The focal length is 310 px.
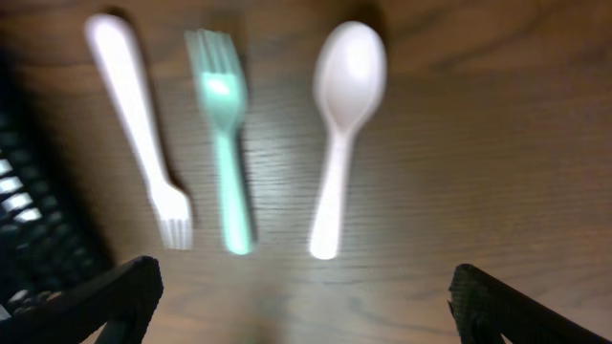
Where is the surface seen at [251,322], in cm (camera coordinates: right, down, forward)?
(-4.9, 14.4, 29.3)

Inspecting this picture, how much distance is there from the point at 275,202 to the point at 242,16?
117 millimetres

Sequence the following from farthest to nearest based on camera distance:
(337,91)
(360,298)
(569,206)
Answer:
(360,298)
(569,206)
(337,91)

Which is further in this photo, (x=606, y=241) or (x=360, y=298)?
(x=360, y=298)

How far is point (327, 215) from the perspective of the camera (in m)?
0.22

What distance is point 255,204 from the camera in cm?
22.0

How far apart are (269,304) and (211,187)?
12.5 centimetres

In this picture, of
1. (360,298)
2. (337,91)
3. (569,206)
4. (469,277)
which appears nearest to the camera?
(469,277)

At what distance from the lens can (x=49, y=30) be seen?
17.8cm

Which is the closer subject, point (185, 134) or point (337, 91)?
point (337, 91)

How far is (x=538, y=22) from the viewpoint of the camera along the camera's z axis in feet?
0.47

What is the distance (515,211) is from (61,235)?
12.40 inches

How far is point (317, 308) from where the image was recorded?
0.880ft

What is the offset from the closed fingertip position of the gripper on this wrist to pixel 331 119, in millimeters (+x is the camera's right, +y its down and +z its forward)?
(16, -64, 81)

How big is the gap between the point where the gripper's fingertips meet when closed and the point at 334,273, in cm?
15.9

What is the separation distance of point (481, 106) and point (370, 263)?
0.434 feet

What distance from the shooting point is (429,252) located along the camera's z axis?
220mm

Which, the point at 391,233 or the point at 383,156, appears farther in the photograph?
the point at 391,233

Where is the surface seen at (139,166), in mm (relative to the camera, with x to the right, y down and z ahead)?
(-116, -3, 218)

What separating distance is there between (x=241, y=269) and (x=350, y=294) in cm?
9.2

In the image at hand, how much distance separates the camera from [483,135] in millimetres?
173

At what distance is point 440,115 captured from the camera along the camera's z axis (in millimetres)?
171

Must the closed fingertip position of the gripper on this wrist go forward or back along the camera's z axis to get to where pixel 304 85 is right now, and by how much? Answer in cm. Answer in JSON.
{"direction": "forward", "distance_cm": 7.9}

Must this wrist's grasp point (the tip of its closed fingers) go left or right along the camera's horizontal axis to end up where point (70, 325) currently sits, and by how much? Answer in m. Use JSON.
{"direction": "left", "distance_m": 0.046}

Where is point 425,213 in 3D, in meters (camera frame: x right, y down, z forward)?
(0.080, 0.028, 0.204)

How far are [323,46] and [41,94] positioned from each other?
186 millimetres

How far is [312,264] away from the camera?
0.795 ft
